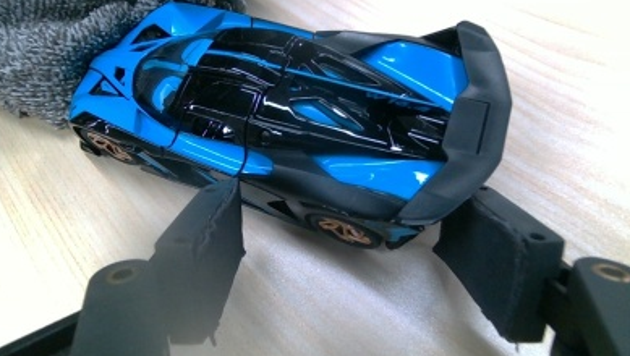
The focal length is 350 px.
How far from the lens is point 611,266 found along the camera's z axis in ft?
0.201

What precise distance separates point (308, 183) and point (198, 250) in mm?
35

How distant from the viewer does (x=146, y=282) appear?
60mm

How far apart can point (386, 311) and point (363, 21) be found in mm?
123

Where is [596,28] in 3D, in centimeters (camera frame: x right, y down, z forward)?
(11.3, -6.0, 14.2)

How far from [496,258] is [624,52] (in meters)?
0.122

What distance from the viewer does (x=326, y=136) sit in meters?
0.085

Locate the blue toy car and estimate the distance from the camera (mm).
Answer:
(293,109), 89 mm

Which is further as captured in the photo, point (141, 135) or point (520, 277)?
point (141, 135)

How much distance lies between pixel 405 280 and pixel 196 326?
6.1 cm

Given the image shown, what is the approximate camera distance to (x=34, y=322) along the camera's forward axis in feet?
0.357

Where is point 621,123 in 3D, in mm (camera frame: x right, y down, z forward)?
(105, -19, 121)

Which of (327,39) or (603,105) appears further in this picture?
(603,105)

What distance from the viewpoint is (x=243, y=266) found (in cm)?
11.1

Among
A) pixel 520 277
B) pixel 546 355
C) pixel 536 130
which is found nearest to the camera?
pixel 520 277

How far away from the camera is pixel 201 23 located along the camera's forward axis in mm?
113

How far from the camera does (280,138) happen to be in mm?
87

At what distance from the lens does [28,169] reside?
138 mm
